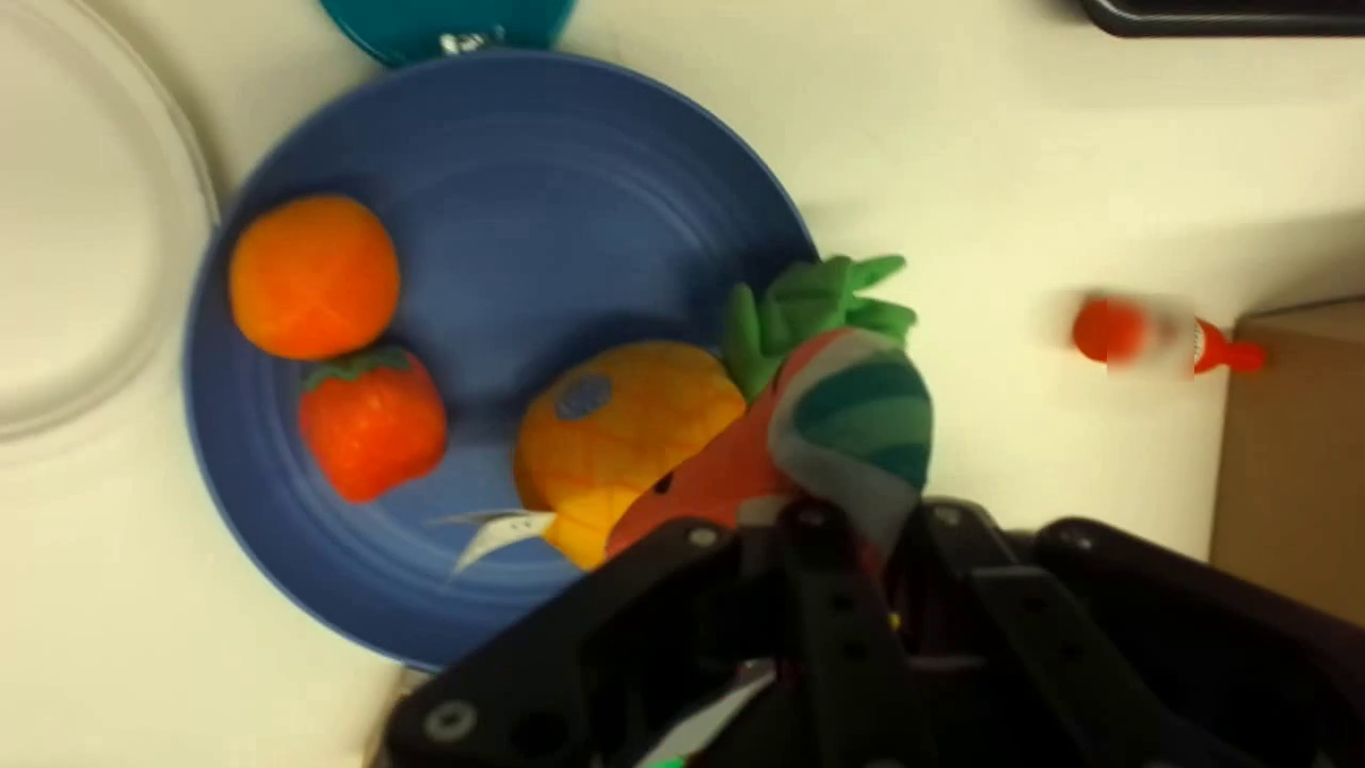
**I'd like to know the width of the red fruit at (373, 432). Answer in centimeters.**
4.8 cm.

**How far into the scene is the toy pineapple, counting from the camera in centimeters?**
26.8 cm.

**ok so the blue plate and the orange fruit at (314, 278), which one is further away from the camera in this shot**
The blue plate.

